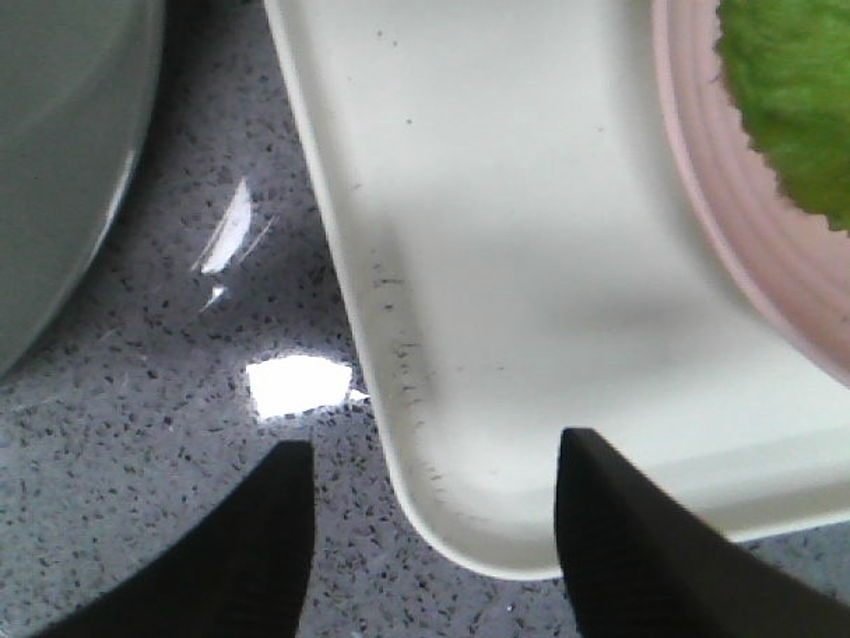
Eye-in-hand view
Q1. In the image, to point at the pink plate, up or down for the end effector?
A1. Up

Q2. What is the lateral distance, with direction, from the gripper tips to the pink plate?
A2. Right by 9.7 cm

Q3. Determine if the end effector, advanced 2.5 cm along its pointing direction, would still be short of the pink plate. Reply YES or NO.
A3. YES

